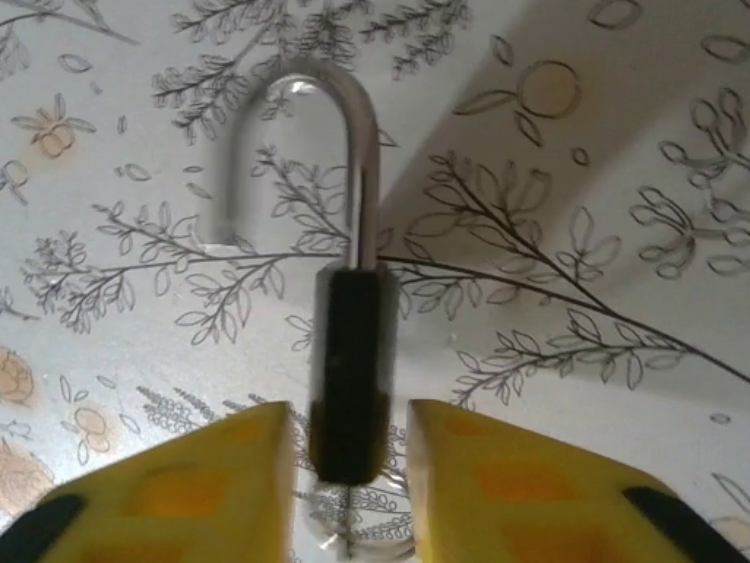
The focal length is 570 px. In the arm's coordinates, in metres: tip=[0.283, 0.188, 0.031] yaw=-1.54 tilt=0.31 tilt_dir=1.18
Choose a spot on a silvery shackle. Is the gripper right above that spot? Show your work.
Silvery shackle: at (363, 161)
Spot straight below the gripper: (352, 429)
Error right in the picture ≈ -0.001 m
Error up in the picture ≈ 0.042 m
Picture right, in the arm's axes = (cos(yaw), sin(yaw)) = (cos(-1.54), sin(-1.54)) = (0.031, -1.000)
Picture up, in the arm's axes = (-sin(yaw), cos(yaw)) = (1.000, 0.031)
Move = error right × picture right + error up × picture up = -0.001 × (0.031, -1.000) + 0.042 × (1.000, 0.031) = (0.042, 0.002) m
Target = tip + move = (0.283, 0.188) + (0.042, 0.002) = (0.325, 0.190) m
Length of the move = √(0.042² + 0.002²) = 0.042 m
Lined up (within 0.02 m)? 0.042 ≥ 0.02, so no
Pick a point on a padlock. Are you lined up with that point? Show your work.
Padlock: at (348, 364)
Spot straight below the gripper: (352, 429)
Error right in the picture ≈ 0.000 m
Error up in the picture ≈ 0.014 m
Picture right, in the arm's axes = (cos(yaw), sin(yaw)) = (cos(-1.54), sin(-1.54)) = (0.031, -1.000)
Picture up, in the arm's axes = (-sin(yaw), cos(yaw)) = (1.000, 0.031)
Move = error right × picture right + error up × picture up = 0.000 × (0.031, -1.000) + 0.014 × (1.000, 0.031) = (0.014, 0.000) m
Target = tip + move = (0.283, 0.188) + (0.014, 0.000) = (0.297, 0.188) m
Length of the move = √(0.014² + 0.000²) = 0.014 m
Lined up (within 0.02 m)? 0.014 < 0.02, so yes
